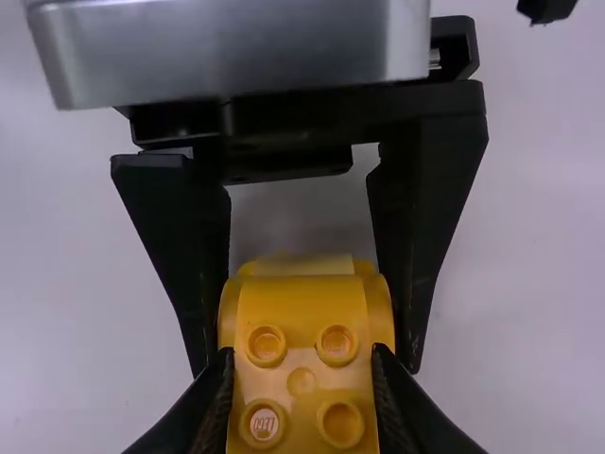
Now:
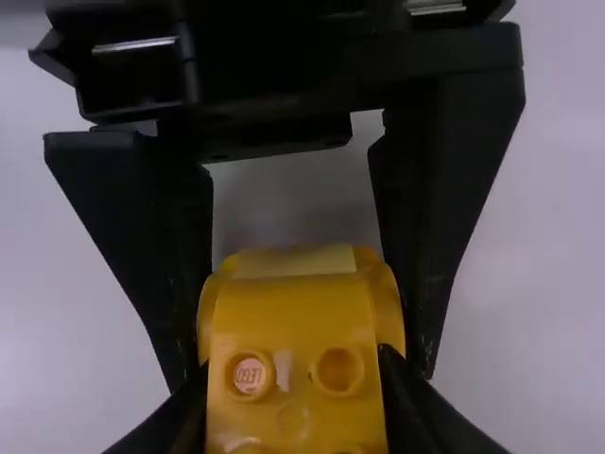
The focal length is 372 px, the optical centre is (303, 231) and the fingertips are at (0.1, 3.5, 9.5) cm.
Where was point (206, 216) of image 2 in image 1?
[225, 230]
